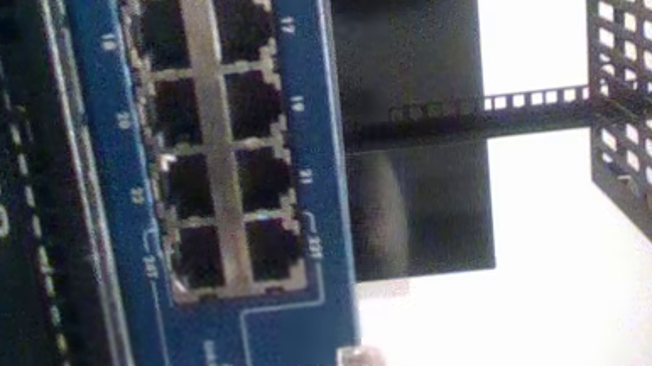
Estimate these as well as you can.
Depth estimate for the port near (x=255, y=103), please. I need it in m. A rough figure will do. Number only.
0.19

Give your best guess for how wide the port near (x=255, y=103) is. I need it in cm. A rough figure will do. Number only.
1

